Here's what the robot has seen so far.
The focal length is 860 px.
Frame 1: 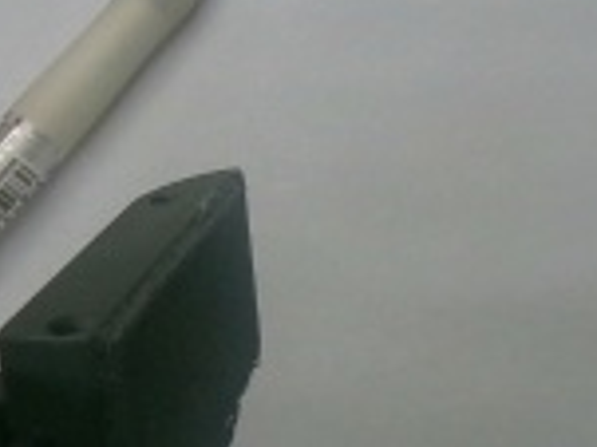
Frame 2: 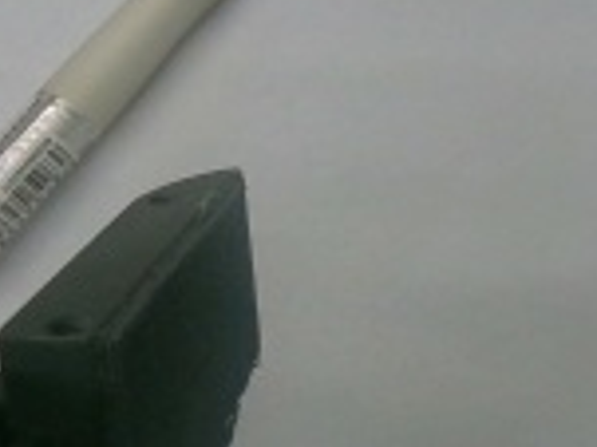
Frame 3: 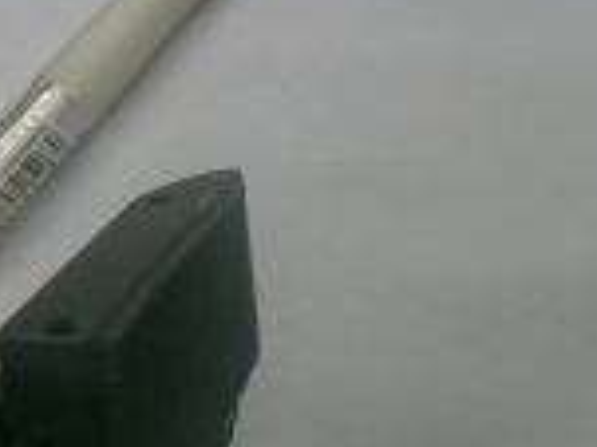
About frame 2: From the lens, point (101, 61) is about 6 in away.
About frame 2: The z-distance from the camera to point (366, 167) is 6 in.
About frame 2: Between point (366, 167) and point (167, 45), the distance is 2 in.
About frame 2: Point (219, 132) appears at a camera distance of 6 in.
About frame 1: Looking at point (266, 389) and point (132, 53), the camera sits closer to point (266, 389).
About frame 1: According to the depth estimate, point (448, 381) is 5 in from the camera.
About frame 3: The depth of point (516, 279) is 5 in.
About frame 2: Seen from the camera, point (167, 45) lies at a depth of 6 in.
